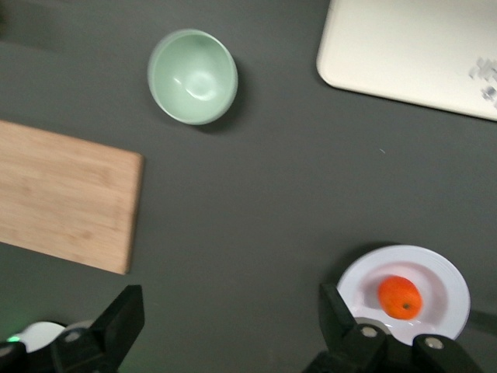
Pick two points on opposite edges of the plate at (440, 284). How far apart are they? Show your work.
Real span ≈ 21.8 cm
Opposite edges: (353, 262), (465, 321)
Span in the image = sqrt((465 - 353)^2 + (321 - 262)^2) = 127 px
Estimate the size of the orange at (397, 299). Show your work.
Real span ≈ 6.7 cm
Opposite edges: (385, 312), (413, 284)
Span in the image = sqrt((413 - 385)^2 + (312 - 284)^2) = 40 px
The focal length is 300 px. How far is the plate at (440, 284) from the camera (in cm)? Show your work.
Depth = focal length * real span / span in the image = 300 * 21.8 / 127 = 51.5 cm
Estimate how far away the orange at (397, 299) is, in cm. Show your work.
Depth = focal length * real span / span in the image = 300 * 6.7 / 40 = 50.2 cm
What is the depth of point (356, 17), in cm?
46.0
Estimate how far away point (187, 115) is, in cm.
48.8
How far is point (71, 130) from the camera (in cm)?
55.3
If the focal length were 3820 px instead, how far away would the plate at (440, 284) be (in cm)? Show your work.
Depth = focal length * real span / span in the image = 3820 * 21.8 / 127 = 655.7 cm
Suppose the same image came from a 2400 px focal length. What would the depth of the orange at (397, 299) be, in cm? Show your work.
Depth = focal length * real span / span in the image = 2400 * 6.7 / 40 = 402.0 cm
